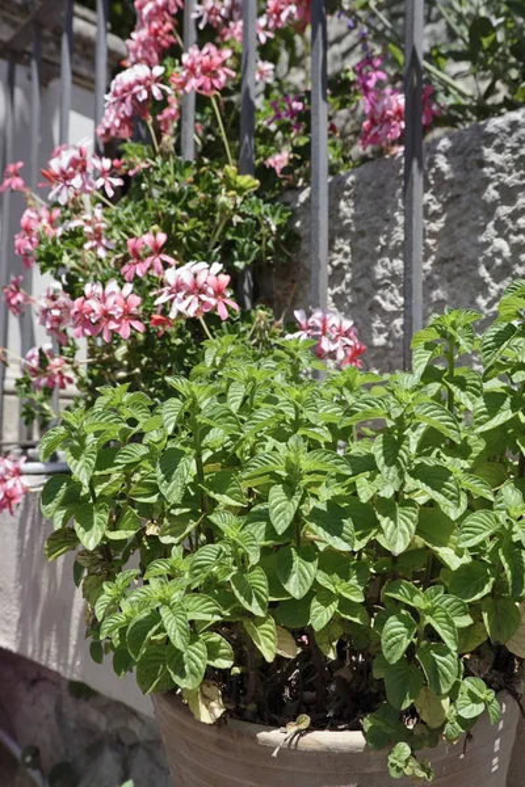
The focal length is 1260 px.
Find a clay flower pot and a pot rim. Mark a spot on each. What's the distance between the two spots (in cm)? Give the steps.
Clay flower pot: pixel (319, 754), depth ≈ 99.3 cm
Pot rim: pixel (299, 740), depth ≈ 99.9 cm
Gap in the image plane ≈ 1.8 cm
Depth gap = 99.9 - 99.3 = 0.6 cm
Straight-line distance = sqrt(gap in the image plane^2 + depth gap^2) = sqrt(1.8^2 + 0.6^2) = 1.9 cm
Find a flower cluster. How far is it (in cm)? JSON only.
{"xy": [385, 105], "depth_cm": 168.1}
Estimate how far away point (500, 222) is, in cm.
139.6
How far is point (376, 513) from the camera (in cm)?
100.3
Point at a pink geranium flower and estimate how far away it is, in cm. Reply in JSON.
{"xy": [196, 290], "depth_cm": 141.6}
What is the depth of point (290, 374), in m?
1.189
